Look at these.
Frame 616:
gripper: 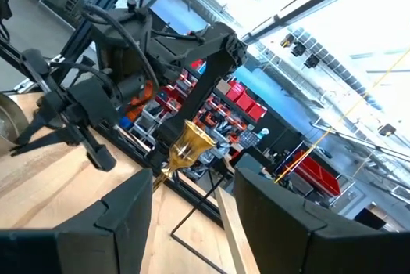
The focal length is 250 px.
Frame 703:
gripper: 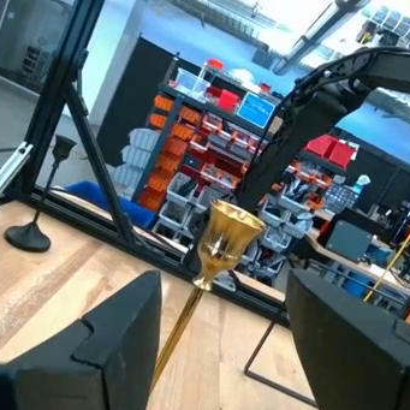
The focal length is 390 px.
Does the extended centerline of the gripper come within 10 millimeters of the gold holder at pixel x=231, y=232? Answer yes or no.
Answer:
no
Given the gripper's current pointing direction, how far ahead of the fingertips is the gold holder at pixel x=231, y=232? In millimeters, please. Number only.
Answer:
90
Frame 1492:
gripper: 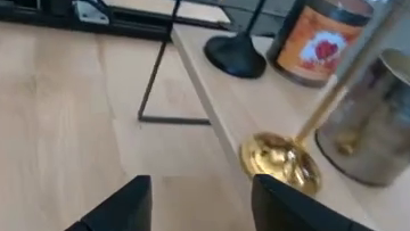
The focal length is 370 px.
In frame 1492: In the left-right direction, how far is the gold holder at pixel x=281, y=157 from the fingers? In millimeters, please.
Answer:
right: 75
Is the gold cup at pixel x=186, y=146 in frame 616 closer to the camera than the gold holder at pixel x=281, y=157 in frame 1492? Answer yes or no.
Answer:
yes
